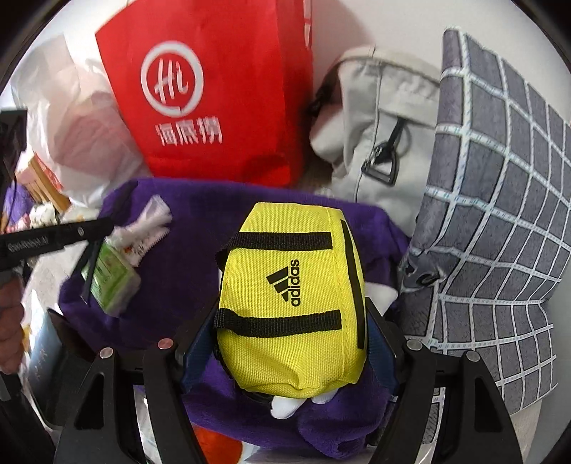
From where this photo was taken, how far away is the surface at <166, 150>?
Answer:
Roughly 22.6 cm from the viewpoint.
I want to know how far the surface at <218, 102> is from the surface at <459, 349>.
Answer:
30.1 cm
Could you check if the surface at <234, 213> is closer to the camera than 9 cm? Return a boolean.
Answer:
False
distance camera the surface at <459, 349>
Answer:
It's roughly 12.5 cm from the lens.
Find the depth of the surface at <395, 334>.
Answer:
Depth: 7.7 cm.
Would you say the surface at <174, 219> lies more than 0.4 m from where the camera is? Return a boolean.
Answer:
False
